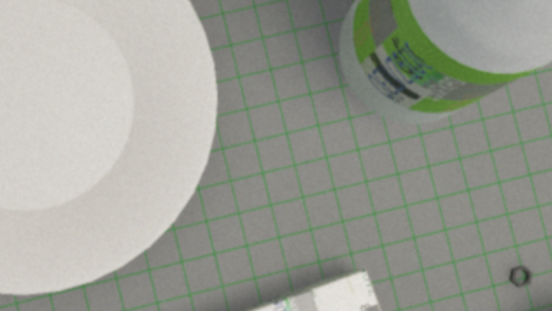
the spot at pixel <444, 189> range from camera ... 23.5 inches
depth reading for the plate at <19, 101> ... 22.6 inches
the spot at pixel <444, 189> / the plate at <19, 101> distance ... 8.5 inches
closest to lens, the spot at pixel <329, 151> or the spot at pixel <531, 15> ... the spot at pixel <531, 15>
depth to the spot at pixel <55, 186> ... 22.5 inches
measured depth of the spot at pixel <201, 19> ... 23.3 inches
